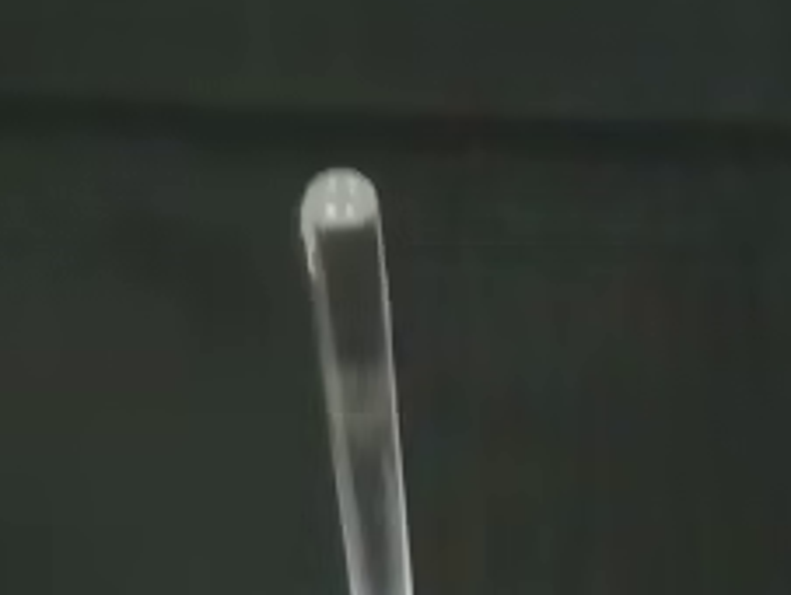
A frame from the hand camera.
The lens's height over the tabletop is 0.40 m.
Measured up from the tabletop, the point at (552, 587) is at 0.00 m.
